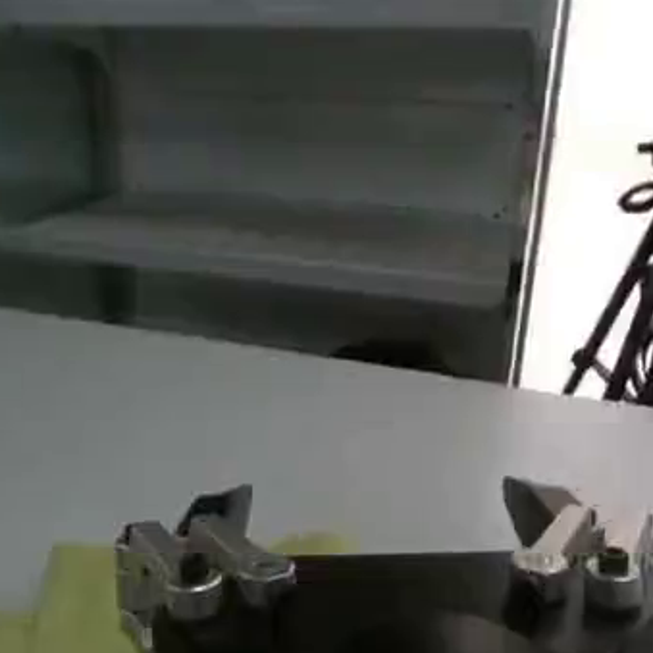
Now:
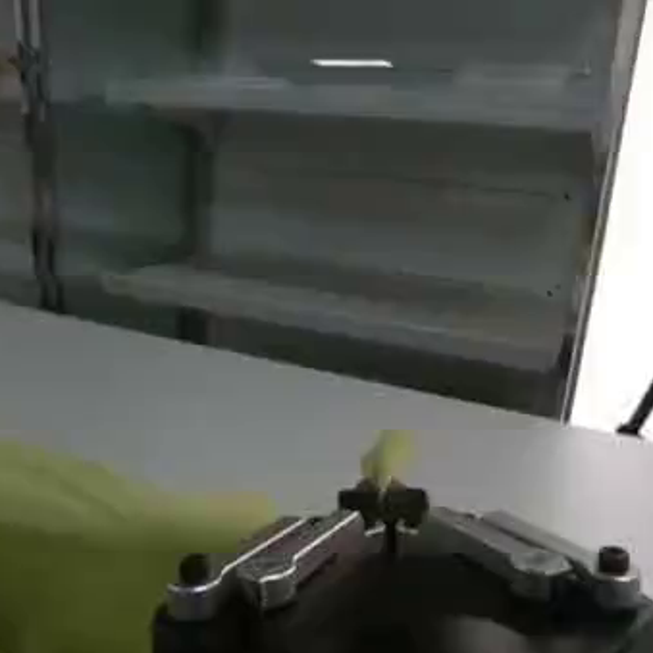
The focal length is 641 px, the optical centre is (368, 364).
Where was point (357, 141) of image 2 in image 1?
[273, 55]
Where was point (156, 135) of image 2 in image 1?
[41, 61]
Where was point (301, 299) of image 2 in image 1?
[223, 242]
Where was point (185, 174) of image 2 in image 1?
[83, 105]
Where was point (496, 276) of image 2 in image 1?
[437, 200]
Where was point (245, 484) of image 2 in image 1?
[113, 515]
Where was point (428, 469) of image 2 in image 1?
[346, 467]
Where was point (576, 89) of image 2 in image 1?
out of view
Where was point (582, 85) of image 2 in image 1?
out of view
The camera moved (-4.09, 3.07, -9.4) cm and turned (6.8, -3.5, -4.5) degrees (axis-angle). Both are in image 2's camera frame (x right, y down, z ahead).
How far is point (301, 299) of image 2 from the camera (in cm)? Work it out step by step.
Match in image 1: (223, 242)
Lens distortion: small
Corrected for the turn = (223, 242) rotated by (-6.8, 3.5, 4.5) degrees = (272, 311)
Disparity in x = 272 − 301 = -29 px
Pixels from centre = 272 − 368 = -96 px
Depth = (focal length × move right − pixels from centre × move ahead) ÷ disparity = (641 × (-4.09) − (-96) × (-9.4)) ÷ (-29) = (-2621.69 − 902.4) ÷ (-29) = -3524.09 ÷ (-29) = 121.5 cm
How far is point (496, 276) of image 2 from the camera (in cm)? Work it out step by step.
Match in image 1: (437, 200)
Lens distortion: small
Corrected for the turn = (437, 200) rotated by (-6.8, 3.5, 4.5) degrees = (485, 285)
Disparity in x = 485 − 496 = -11 px
Pixels from centre = 485 − 368 = 117 px
Depth = (focal length × move right − pixels from centre × move ahead) ÷ disparity = (641 × (-4.09) − 117 × (-9.4)) ÷ (-11) = (-2621.69 − (-1099.8)) ÷ (-11) = -1521.89 ÷ (-11) = 138.4 cm
